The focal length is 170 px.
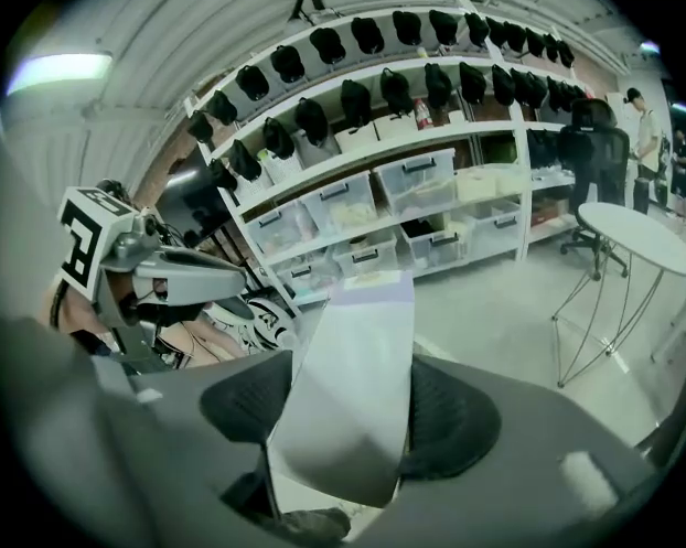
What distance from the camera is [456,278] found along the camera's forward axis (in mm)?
1143

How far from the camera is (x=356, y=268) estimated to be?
113.5 cm

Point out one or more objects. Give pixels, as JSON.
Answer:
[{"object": "carton", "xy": [350, 399]}]

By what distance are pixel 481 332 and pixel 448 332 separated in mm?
193

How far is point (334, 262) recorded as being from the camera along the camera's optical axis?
1.237 m

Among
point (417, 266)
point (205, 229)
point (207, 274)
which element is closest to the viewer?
point (207, 274)

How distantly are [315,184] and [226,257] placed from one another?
1561 mm

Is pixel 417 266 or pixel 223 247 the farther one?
pixel 223 247

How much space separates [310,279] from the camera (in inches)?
52.04

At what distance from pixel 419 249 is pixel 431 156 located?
0.531 m

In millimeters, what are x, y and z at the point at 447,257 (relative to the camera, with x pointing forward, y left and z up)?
(976, -681, 109)

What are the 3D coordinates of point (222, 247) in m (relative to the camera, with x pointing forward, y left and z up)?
(1.966, 1.639, 0.359)

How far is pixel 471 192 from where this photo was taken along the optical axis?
71.8 centimetres

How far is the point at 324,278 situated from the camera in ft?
4.347

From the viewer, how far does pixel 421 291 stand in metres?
1.194

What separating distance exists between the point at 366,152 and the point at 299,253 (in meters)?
0.763

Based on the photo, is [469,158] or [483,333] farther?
[469,158]

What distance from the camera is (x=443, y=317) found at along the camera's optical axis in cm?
94.2
